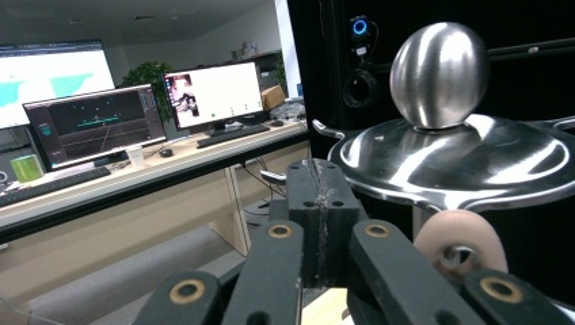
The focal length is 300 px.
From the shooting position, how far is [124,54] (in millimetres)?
5673

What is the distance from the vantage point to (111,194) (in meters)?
0.916

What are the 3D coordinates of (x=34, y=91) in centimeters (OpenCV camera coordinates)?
(-307.6, -87.3, 355.1)

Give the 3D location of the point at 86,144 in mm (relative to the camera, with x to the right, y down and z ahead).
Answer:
(-1078, -101, 1564)

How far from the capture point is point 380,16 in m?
1.227

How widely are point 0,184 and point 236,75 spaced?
137.1 cm

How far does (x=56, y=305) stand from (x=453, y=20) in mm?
2415

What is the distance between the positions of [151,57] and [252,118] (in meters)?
5.031

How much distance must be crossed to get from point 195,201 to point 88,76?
3.406 metres

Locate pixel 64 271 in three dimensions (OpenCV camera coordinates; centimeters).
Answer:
(-99.2, 48.3, 129.7)

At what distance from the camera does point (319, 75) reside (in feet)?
4.539

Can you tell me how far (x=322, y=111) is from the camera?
4.728 feet

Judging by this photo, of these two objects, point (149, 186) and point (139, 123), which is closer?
point (149, 186)

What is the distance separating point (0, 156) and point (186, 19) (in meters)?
3.574

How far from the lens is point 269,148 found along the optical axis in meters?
1.257

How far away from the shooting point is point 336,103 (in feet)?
4.644

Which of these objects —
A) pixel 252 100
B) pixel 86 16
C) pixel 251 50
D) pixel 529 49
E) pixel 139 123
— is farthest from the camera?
pixel 251 50

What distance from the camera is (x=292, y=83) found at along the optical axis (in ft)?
9.077

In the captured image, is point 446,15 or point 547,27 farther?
point 446,15

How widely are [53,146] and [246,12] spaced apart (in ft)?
17.110

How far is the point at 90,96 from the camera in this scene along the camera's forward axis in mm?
1527

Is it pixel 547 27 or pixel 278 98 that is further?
pixel 278 98

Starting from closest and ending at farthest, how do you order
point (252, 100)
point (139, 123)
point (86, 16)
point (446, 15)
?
point (446, 15) < point (139, 123) < point (252, 100) < point (86, 16)
